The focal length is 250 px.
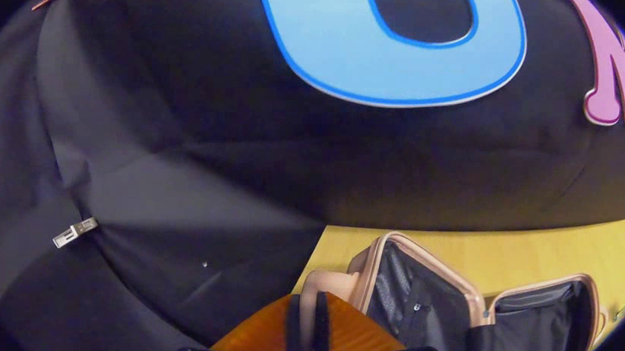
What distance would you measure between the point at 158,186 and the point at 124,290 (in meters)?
0.243

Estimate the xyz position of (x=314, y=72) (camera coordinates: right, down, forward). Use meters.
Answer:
(0.003, -0.138, 0.263)

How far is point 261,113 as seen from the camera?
0.332 meters

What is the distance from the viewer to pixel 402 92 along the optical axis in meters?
0.243

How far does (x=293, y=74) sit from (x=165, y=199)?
13.05 inches

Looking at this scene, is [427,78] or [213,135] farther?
[213,135]

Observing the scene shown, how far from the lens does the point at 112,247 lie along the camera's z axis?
0.304m

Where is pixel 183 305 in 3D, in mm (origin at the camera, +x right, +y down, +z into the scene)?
(-275, 314, 394)

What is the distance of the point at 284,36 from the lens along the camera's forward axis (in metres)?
0.243

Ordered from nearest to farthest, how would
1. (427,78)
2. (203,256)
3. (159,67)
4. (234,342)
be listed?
(234,342)
(427,78)
(159,67)
(203,256)

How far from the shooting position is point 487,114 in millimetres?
232

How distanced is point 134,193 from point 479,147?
1.827 feet

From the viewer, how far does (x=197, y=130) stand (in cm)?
37.9

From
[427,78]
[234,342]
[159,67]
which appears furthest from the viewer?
[159,67]

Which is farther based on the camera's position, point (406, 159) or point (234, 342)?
point (406, 159)

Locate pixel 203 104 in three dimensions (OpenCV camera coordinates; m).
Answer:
(-0.172, -0.130, 0.343)

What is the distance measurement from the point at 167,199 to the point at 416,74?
450 millimetres

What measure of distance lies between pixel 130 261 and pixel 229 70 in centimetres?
41.0

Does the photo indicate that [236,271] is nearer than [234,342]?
No

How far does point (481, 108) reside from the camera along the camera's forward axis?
228 mm

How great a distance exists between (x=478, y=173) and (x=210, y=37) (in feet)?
1.474

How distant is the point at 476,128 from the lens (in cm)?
25.4

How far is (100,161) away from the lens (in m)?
0.300
